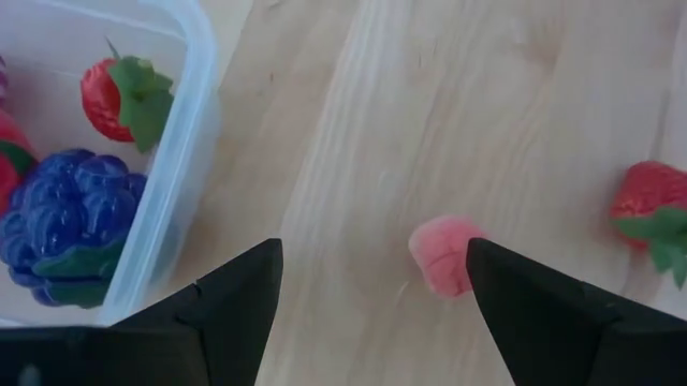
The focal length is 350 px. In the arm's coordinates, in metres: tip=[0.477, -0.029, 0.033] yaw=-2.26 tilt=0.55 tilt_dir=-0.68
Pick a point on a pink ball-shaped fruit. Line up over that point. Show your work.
Pink ball-shaped fruit: pixel (437, 245)
Spot straight below the gripper: (371, 258)
Offset right in the image: about 0.022 m
Offset up in the image: about 0.005 m
Image right, in the arm's axes = (cos(yaw), sin(yaw)) = (cos(-2.26), sin(-2.26)) = (-0.636, -0.772)
Image up, in the arm's axes = (-sin(yaw), cos(yaw)) = (0.772, -0.636)
Move = offset right * image right + offset up * image up = 0.022 * (-0.636, -0.772) + 0.005 * (0.772, -0.636) = (-0.010, -0.020) m
Target = tip + move = (0.477, -0.029) + (-0.010, -0.020) = (0.467, -0.049) m
Distance to move = sqrt((-0.010)^2 + (-0.020)^2) = 0.022 m
Lined up before moving (within 0.02 m)? 0.022 >= 0.02, so no
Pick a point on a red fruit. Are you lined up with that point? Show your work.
Red fruit: pixel (101, 100)
Spot straight below the gripper: (371, 258)
Offset right in the image: about -0.098 m
Offset up in the image: about 0.056 m
Image right, in the arm's axes = (cos(yaw), sin(yaw)) = (cos(-2.26), sin(-2.26)) = (-0.636, -0.772)
Image up, in the arm's axes = (-sin(yaw), cos(yaw)) = (0.772, -0.636)
Move = offset right * image right + offset up * image up = -0.098 * (-0.636, -0.772) + 0.056 * (0.772, -0.636) = (0.106, 0.040) m
Target = tip + move = (0.477, -0.029) + (0.106, 0.040) = (0.583, 0.011) m
Distance to move = sqrt(0.106^2 + 0.040^2) = 0.113 m
Lined up (within 0.02 m)? 0.113 >= 0.02, so no
